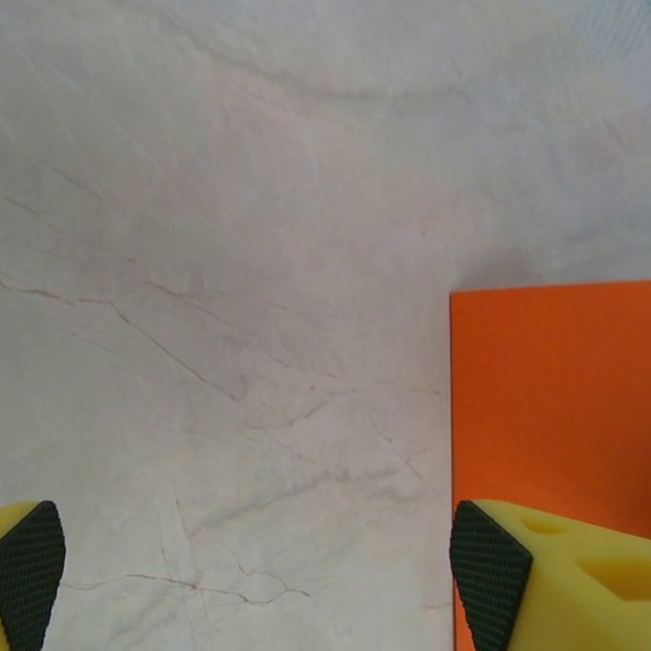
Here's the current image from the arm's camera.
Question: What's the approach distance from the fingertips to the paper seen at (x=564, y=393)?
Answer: Looks like 13.5 centimeters.

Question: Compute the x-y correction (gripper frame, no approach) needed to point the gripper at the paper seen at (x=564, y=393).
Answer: Shift 14.3 centimeters to the right and 6.1 centimeters down.

